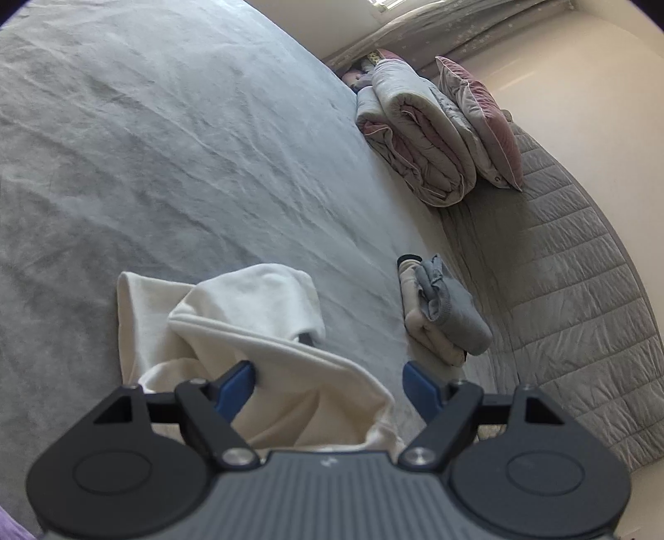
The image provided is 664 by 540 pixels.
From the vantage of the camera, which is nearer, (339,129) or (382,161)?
(339,129)

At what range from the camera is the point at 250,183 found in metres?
0.355

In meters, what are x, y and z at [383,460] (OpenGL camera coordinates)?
(0.012, -0.036, -0.059)

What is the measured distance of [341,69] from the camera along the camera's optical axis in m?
1.782

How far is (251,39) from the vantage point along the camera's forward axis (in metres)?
0.607

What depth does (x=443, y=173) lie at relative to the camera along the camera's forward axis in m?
1.032

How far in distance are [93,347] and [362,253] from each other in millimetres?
429

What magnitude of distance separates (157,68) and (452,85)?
4.041 feet

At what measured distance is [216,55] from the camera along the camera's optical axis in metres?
0.432

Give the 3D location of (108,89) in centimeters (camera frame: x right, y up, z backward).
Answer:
(-24.2, 22.4, -21.9)

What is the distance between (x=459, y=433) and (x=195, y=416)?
2.75 inches

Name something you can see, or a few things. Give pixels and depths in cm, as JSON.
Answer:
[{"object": "grey bed", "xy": [187, 146], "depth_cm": 29.2}, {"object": "headboard", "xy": [581, 312], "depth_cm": 75.3}]

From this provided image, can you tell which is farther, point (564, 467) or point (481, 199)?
point (481, 199)

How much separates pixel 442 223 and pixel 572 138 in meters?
0.896

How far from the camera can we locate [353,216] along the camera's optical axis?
0.548 m

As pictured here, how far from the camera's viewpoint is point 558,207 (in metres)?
0.941

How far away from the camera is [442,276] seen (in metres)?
0.500

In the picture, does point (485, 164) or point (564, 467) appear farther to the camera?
point (485, 164)
